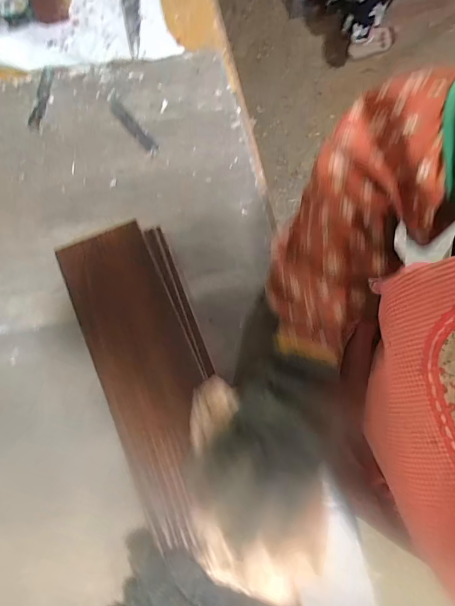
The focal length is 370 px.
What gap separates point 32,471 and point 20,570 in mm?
77

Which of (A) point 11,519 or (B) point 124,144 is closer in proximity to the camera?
(A) point 11,519

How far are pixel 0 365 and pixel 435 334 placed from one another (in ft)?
1.22

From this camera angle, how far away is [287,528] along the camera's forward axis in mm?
276

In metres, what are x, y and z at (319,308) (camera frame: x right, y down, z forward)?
(0.073, 0.005, 0.294)

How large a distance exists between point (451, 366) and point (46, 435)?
32.8cm

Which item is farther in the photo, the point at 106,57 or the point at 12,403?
the point at 106,57

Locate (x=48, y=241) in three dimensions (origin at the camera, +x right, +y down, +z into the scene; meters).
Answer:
(-0.198, -0.068, 0.411)

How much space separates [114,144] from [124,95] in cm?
8.1

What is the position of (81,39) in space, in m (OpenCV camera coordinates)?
(-0.202, -0.365, 0.515)

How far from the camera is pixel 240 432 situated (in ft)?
0.92

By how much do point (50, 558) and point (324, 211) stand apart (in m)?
0.37

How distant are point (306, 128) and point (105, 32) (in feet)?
3.62

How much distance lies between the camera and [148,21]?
54.3 cm

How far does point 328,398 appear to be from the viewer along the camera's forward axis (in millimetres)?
303

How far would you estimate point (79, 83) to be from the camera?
0.48 m

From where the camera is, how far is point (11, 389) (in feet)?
1.16

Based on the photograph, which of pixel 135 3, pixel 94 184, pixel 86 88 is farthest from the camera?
pixel 135 3

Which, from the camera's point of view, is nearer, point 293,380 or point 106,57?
point 293,380

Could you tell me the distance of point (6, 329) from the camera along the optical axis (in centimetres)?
37.4

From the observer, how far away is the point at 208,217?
415 mm

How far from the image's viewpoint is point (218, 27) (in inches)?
21.23

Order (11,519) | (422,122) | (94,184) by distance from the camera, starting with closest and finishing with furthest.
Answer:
(422,122)
(11,519)
(94,184)
